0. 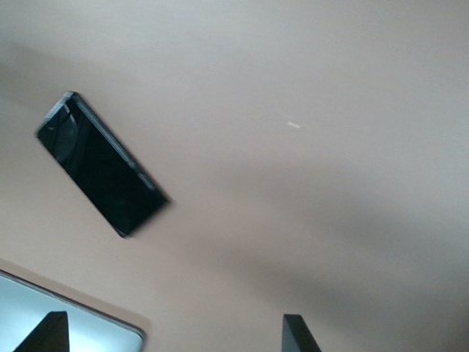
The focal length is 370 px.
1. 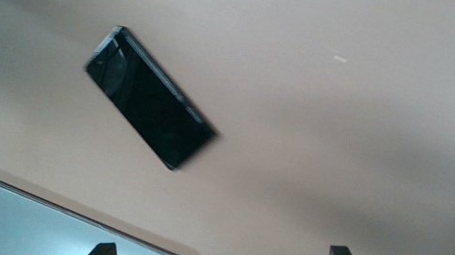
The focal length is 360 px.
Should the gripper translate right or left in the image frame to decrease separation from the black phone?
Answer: Left.
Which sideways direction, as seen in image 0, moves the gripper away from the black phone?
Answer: Right.
